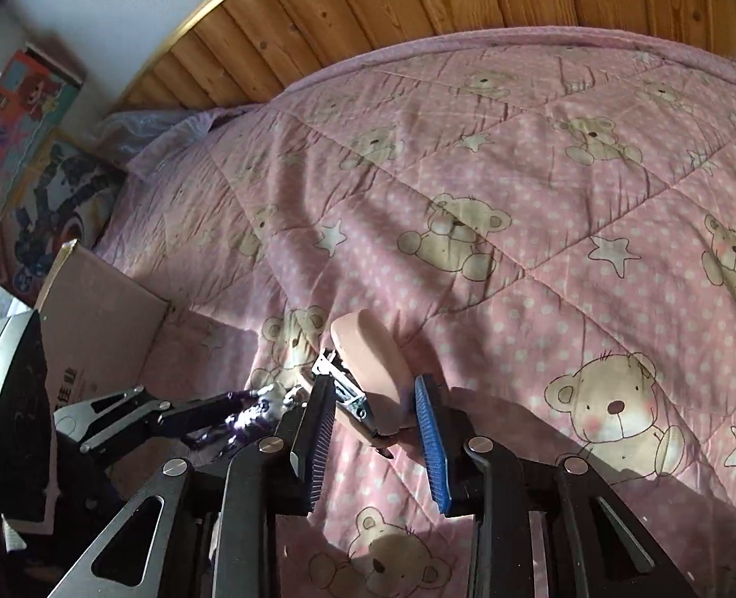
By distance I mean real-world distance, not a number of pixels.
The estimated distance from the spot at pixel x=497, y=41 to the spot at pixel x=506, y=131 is 21 cm.
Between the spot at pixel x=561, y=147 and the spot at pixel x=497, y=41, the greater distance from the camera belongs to the spot at pixel x=497, y=41.
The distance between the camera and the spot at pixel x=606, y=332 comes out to 11 cm.
